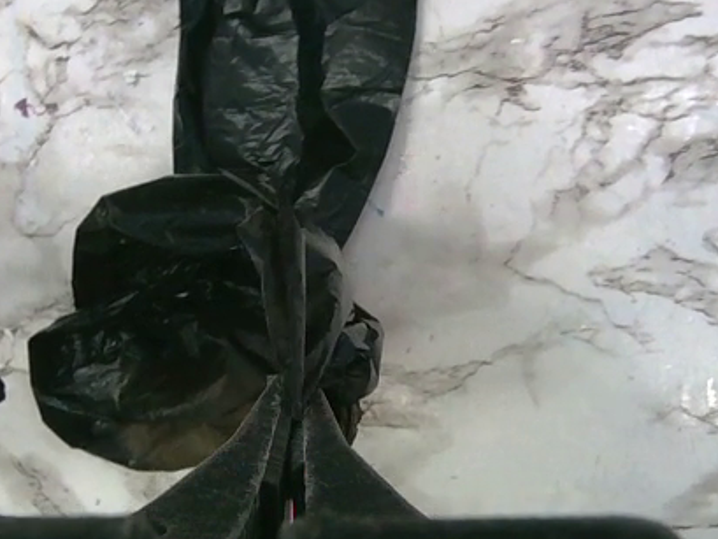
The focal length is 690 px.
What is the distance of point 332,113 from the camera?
0.283 metres

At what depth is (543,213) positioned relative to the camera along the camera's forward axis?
27.0 cm

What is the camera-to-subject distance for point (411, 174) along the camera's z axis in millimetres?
282

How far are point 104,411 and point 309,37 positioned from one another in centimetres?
17.3

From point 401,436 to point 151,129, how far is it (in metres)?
0.176

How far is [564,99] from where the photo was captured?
0.266 m

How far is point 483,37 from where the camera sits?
0.894 feet

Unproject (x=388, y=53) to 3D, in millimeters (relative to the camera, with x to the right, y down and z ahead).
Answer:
(11, -86, 280)

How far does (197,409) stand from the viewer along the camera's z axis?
0.849ft

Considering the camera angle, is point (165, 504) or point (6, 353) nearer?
point (165, 504)

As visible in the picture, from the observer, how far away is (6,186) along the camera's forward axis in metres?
0.335

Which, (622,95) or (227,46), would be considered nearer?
(622,95)

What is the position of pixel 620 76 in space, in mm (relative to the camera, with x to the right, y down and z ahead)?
(96, -70, 261)

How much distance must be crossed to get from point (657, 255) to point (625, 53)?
0.075m

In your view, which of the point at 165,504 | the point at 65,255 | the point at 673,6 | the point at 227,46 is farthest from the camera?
the point at 65,255

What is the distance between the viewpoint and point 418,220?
0.283 metres

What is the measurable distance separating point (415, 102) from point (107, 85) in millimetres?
144

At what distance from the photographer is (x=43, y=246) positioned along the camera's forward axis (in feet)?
1.086

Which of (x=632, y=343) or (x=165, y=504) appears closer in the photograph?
(x=165, y=504)

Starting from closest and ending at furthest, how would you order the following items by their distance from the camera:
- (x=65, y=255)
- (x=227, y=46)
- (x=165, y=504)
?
(x=165, y=504), (x=227, y=46), (x=65, y=255)

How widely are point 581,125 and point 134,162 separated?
19.3 centimetres

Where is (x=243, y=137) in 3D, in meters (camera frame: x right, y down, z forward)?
(-0.050, -0.056, 0.296)

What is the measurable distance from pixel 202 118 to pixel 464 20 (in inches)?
4.59
